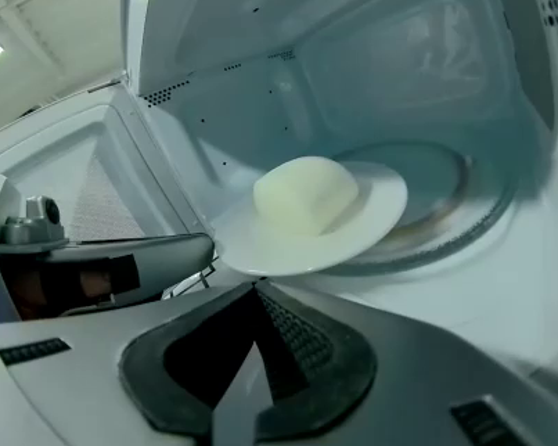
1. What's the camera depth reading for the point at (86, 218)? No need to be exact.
16cm
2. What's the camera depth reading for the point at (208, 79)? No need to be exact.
21cm
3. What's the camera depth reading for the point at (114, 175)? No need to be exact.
18cm
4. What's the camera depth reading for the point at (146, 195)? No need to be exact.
20cm
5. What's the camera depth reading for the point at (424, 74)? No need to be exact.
19cm
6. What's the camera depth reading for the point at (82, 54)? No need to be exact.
146cm
